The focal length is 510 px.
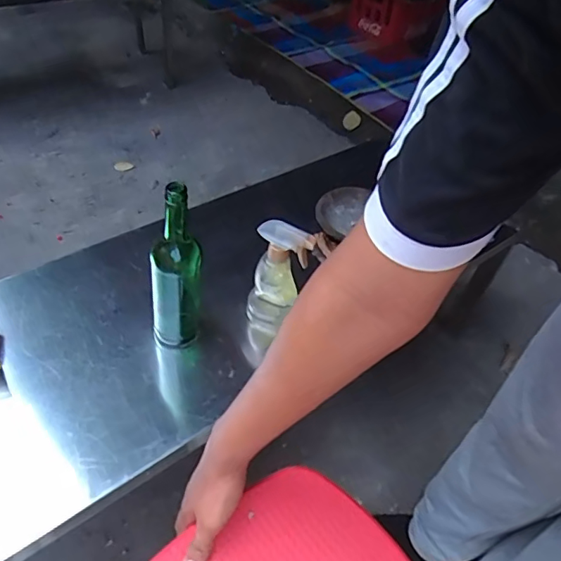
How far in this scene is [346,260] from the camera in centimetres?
35.6

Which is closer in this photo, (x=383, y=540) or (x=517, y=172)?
(x=517, y=172)

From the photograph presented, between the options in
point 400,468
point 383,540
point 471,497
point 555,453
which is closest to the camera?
point 383,540

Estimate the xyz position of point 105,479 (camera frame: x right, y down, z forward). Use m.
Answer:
(-0.215, 0.244, 0.621)

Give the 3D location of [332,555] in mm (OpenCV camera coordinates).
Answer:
(52, 283, 547)

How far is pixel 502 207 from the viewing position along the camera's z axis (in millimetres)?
292

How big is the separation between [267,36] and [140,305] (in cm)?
207.1

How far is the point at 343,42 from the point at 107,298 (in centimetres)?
215.4

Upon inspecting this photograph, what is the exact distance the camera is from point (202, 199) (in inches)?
63.30

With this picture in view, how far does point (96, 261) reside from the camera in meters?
0.825

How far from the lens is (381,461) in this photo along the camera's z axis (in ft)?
3.446

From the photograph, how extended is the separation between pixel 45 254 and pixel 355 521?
108.5cm

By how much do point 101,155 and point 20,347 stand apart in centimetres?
104.6

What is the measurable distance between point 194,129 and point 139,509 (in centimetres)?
130.5

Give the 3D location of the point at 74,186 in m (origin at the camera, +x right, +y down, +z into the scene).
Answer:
(-0.620, -0.282, 1.460)

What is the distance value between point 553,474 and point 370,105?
5.627 feet

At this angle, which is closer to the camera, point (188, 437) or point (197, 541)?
point (197, 541)

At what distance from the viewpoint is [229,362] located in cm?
75.6

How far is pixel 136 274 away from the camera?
0.827m

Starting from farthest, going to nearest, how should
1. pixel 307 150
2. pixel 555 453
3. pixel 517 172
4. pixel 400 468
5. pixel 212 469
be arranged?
pixel 307 150, pixel 400 468, pixel 555 453, pixel 212 469, pixel 517 172

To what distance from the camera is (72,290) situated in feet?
2.543

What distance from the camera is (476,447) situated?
730 millimetres

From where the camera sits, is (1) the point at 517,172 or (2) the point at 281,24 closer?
(1) the point at 517,172
